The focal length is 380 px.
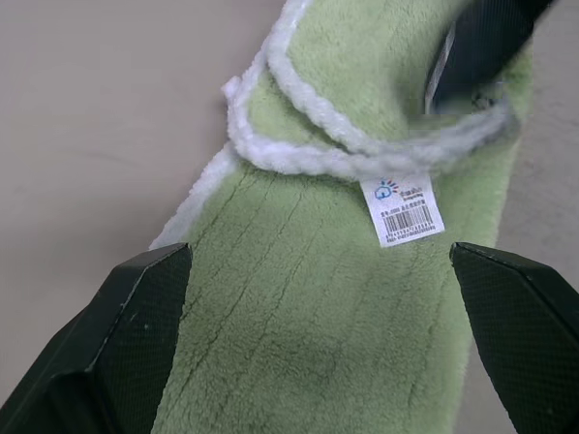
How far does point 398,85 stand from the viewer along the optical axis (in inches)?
5.87

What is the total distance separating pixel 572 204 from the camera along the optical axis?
163 millimetres

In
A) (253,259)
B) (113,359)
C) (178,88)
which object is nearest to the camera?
(113,359)

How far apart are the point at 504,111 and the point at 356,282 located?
9.0 centimetres

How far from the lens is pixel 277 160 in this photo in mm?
139

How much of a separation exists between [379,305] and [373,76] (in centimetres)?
8.8

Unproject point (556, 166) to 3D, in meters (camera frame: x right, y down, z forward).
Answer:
(0.122, -0.023, 0.174)

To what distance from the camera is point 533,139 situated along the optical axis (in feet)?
0.598

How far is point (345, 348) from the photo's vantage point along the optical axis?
0.117 m

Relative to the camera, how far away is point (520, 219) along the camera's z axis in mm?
158

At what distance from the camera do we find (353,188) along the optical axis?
0.150 meters

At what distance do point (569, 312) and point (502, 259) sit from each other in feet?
0.064

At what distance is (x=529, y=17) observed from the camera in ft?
0.442

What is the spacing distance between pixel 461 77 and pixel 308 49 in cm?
5.8

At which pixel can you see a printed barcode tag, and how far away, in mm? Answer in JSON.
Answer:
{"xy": [402, 208], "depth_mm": 140}

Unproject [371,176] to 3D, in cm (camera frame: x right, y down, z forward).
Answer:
(3.0, -1.4, 13.9)

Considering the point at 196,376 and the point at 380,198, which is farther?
the point at 380,198

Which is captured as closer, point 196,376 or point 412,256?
point 196,376
